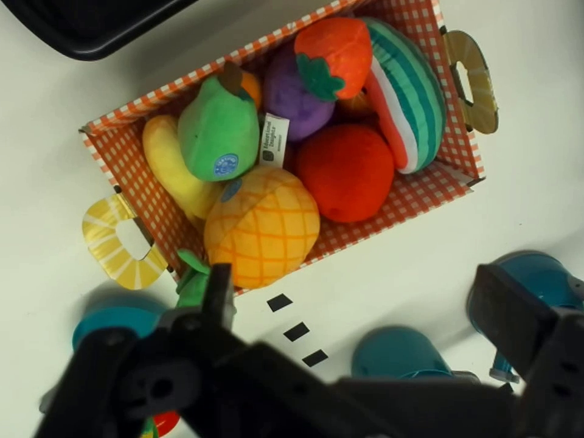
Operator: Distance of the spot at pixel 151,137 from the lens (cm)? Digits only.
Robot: 34.4
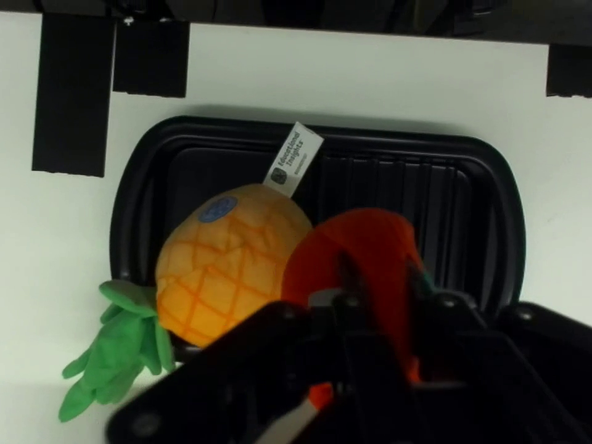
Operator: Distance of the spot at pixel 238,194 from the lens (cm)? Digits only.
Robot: 25.6
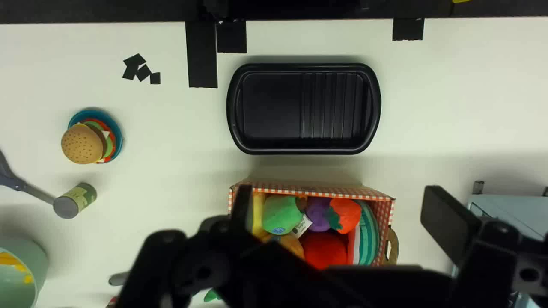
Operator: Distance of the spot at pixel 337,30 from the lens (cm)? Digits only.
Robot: 50.8
